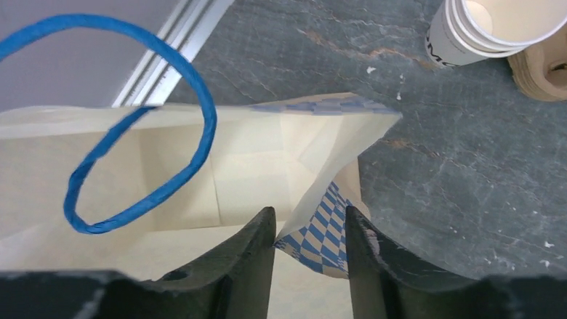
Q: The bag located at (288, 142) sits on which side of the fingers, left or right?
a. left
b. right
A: a. left
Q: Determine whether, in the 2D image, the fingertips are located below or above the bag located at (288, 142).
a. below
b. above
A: a. below
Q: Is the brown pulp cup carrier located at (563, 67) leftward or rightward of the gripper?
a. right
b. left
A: a. right
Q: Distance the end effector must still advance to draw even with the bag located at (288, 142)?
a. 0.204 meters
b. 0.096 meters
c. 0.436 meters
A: a. 0.204 meters
